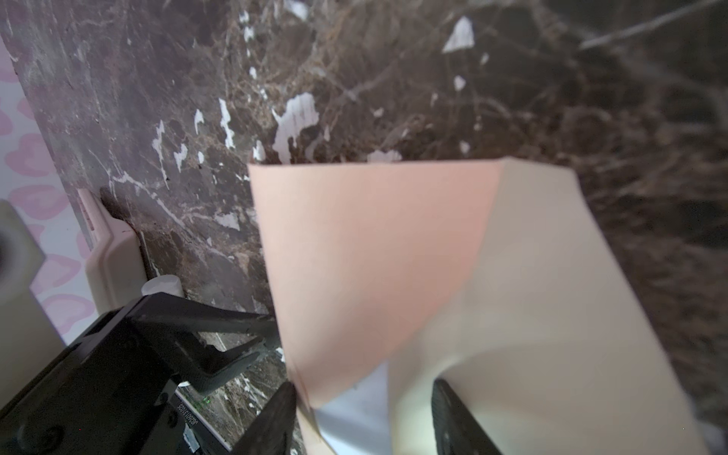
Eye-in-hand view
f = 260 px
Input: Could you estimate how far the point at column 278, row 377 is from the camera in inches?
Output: 6.6in
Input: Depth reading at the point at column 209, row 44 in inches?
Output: 4.3in
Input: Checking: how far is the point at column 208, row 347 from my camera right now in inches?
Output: 6.2in
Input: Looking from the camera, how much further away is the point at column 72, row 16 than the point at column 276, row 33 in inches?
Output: 3.5in
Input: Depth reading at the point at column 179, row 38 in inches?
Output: 4.7in
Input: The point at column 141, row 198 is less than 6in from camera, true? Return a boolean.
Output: false
